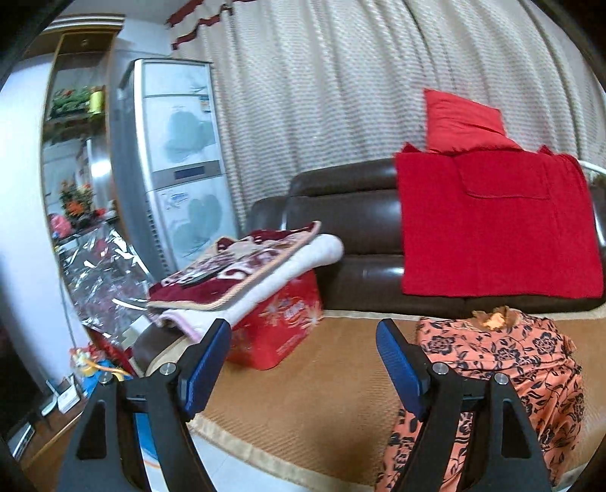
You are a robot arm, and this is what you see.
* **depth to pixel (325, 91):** 0.874 metres
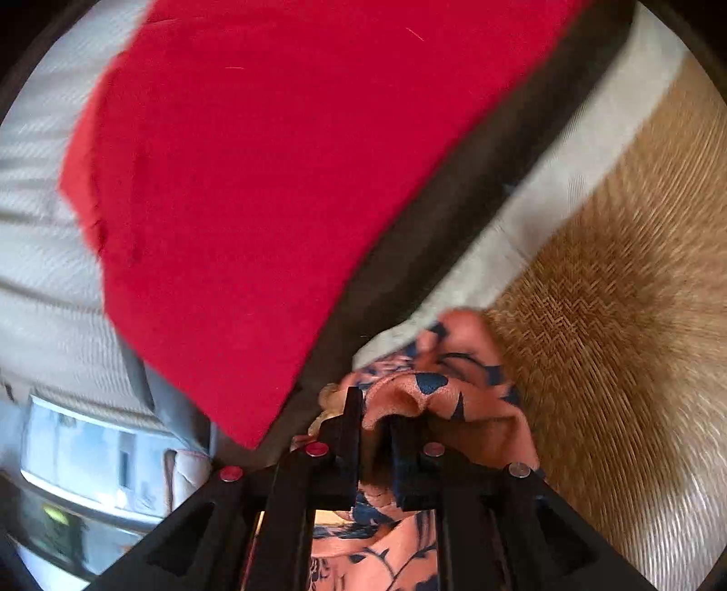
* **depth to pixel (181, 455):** 0.471 metres
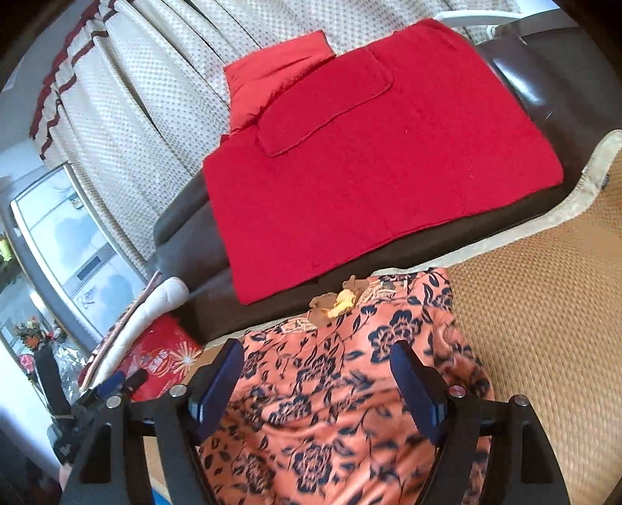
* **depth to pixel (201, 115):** 0.755 metres
